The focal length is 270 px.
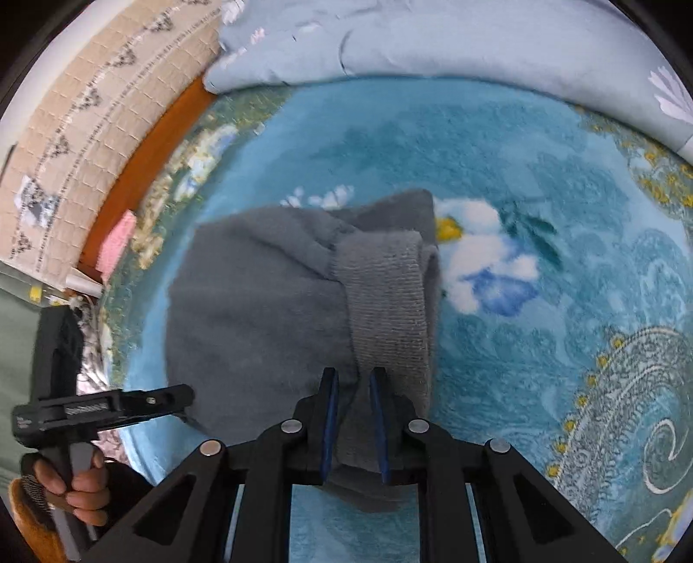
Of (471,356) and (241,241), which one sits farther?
(241,241)

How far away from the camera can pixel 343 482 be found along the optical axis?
0.404 feet

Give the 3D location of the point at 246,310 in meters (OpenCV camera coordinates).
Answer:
(-0.064, 0.005, 0.158)

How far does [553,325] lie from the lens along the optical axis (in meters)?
0.12

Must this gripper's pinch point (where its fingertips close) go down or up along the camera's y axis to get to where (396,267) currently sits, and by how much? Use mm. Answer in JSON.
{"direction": "up", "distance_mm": 53}

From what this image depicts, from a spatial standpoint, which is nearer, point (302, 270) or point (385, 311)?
point (385, 311)

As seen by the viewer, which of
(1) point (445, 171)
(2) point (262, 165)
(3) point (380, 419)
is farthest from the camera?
(2) point (262, 165)

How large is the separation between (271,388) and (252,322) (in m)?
0.04

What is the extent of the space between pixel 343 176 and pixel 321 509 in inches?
10.86

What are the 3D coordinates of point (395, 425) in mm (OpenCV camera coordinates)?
(15, 40, 79)

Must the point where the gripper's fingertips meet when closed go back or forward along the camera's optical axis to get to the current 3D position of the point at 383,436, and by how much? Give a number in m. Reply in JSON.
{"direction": "back", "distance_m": 0.054}

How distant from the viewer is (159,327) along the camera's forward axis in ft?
1.04

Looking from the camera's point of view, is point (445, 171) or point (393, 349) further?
point (445, 171)

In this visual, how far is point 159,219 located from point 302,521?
2.003ft

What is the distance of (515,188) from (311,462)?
7.84 inches

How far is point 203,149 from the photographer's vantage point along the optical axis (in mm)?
459

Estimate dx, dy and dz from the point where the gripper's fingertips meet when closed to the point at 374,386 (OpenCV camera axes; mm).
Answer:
(9, -2, -25)

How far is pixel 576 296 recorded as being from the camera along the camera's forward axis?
0.374 ft

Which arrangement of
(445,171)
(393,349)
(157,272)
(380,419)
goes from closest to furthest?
1. (380,419)
2. (393,349)
3. (445,171)
4. (157,272)

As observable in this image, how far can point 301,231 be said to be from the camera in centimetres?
15.5

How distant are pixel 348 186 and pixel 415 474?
0.723 feet

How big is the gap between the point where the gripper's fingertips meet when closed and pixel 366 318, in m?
0.03

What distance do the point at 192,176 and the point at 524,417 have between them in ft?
2.02

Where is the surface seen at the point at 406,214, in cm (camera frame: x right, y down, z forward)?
(3.6, -5.6, 15.8)

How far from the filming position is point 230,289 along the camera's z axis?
0.549 ft

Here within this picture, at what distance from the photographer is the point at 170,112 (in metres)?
0.52

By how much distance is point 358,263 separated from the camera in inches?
5.26
